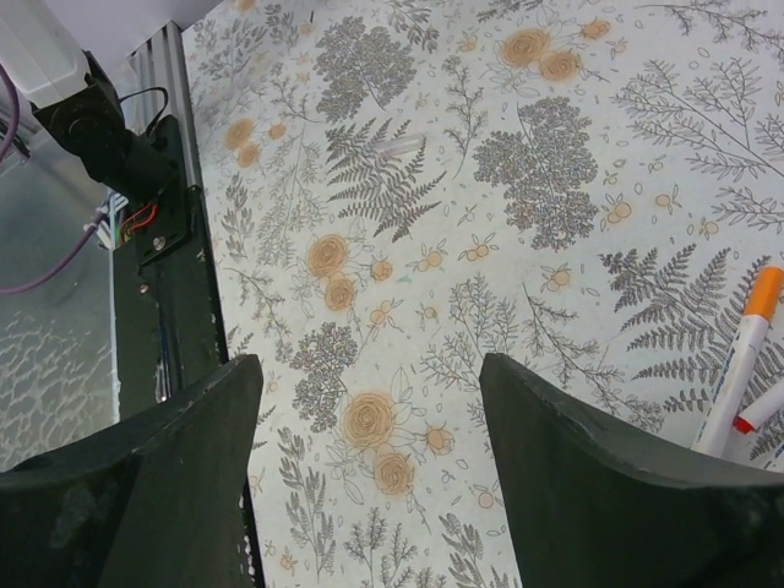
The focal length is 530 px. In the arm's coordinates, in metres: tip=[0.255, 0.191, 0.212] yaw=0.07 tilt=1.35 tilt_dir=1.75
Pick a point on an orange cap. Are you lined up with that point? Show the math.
Orange cap: pixel (767, 288)
Where the gripper would land if lowered straight down: (527, 464)
Offset right in the picture ~ 0.142 m
Offset up in the picture ~ 0.080 m
Picture right, in the arm's axes = (cos(yaw), sin(yaw)) = (cos(0.07), sin(0.07)) = (0.998, 0.070)
Picture up, in the arm's axes = (-sin(yaw), cos(yaw)) = (-0.070, 0.998)
Move = offset right * picture right + offset up * picture up = 0.142 * (0.998, 0.070) + 0.080 * (-0.070, 0.998) = (0.136, 0.090) m
New position = tip + move = (0.255, 0.191) + (0.136, 0.090) = (0.391, 0.281) m
Length of the move = sqrt(0.136**2 + 0.090**2) = 0.163 m
Lined up (within 0.02 m)? 0.163 >= 0.02, so no
